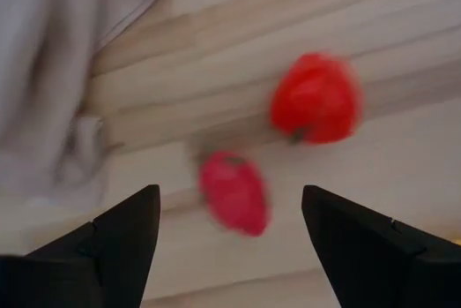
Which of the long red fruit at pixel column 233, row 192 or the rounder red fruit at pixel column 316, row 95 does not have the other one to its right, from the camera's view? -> the rounder red fruit
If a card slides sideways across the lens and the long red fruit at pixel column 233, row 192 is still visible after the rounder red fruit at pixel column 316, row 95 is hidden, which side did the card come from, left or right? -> right
